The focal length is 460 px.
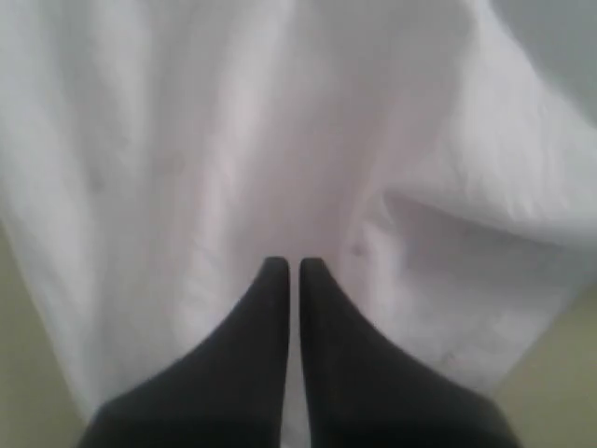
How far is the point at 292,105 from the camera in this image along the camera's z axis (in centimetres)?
19.3

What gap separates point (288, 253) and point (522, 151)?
112 mm

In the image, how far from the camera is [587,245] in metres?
0.205

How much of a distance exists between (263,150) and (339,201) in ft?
0.127

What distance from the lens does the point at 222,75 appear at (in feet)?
0.611

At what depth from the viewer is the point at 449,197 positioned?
0.644 feet

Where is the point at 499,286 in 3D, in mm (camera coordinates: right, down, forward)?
(90, 37, 206)

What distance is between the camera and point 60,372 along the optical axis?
182mm

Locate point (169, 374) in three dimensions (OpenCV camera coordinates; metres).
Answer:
(-0.020, 0.026, 0.071)

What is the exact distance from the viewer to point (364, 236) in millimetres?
196

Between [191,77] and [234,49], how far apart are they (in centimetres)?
2.1

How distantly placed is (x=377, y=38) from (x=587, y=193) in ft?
0.377

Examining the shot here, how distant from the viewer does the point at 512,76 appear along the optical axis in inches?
8.04

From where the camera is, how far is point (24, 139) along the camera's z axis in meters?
0.179

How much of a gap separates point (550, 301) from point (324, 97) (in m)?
0.137

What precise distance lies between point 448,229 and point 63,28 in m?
0.177

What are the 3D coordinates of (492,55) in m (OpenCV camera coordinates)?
(0.085, -0.064, 0.202)

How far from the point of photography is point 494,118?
202 mm
